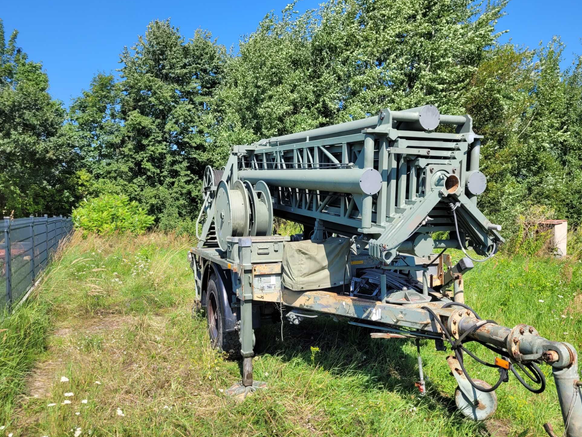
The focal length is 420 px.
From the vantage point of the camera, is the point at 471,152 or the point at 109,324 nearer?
the point at 471,152

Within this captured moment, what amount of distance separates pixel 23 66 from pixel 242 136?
53.6ft

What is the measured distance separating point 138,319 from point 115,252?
6051 millimetres

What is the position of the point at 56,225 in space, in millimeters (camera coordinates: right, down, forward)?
(-6720, 194, 12012)

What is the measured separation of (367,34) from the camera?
1722 centimetres

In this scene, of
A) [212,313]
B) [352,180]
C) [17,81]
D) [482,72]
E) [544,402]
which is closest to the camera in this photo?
[352,180]

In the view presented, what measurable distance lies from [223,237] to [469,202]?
3221 millimetres

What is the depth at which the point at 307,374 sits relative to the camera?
4989 millimetres

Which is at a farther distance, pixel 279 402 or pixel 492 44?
pixel 492 44

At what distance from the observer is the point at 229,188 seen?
22.0 feet

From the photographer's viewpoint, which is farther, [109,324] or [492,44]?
[492,44]

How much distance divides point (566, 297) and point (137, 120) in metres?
19.2

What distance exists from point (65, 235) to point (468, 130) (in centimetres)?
1309

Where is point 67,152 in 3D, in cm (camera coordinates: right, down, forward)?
(-1187, -348, 2231)

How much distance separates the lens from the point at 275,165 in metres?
6.10

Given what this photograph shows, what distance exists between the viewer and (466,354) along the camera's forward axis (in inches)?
229

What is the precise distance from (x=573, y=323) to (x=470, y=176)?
4.33 metres

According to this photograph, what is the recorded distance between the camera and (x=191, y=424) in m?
4.01

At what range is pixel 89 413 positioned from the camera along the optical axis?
13.1 ft

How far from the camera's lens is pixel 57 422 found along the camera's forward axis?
374cm

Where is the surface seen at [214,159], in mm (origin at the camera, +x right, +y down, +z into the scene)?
(-3655, -2794, 20109)

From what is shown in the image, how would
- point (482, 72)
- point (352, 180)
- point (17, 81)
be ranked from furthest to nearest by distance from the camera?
point (17, 81), point (482, 72), point (352, 180)

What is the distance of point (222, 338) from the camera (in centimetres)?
541
